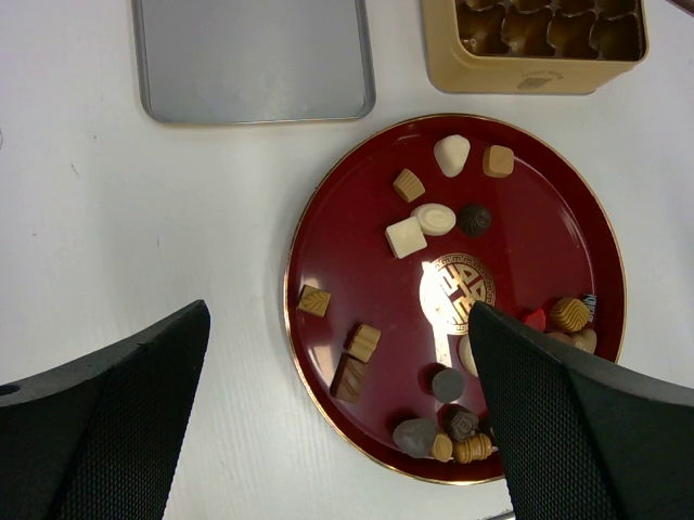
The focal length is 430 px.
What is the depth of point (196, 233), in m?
0.329
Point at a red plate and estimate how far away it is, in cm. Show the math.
Position in the image: (548, 248)
Edge pixels: (325, 416), (571, 165)
Apparent size = √((571 − 325)² + (416 − 165)²) = 351 px
Actual size ≈ 29.7 cm
Depth = focal length × actual size / apparent size = 430 × 29.7 / 351 = 36.4 cm
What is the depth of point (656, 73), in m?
0.431
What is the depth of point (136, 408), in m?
0.097
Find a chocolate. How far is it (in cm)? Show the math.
Position in the image: (473, 217)
Edge pixels: (459, 221), (491, 221)
Apparent size = 491 − 459 = 32 px
Actual size ≈ 2.8 cm
Depth = focal length × actual size / apparent size = 430 × 2.8 / 32 = 37.6 cm
